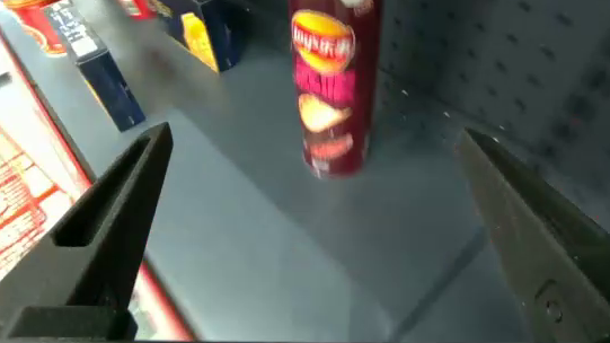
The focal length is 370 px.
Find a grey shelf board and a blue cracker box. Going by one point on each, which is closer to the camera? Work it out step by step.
Grey shelf board: pixel (298, 258), depth ≈ 33.8 cm
Blue cracker box: pixel (87, 51), depth ≈ 39.2 cm
Comparison: 33.8 < 39.2
Closer: grey shelf board
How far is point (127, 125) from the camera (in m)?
0.455
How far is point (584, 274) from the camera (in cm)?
7.0
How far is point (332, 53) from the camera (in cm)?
27.2
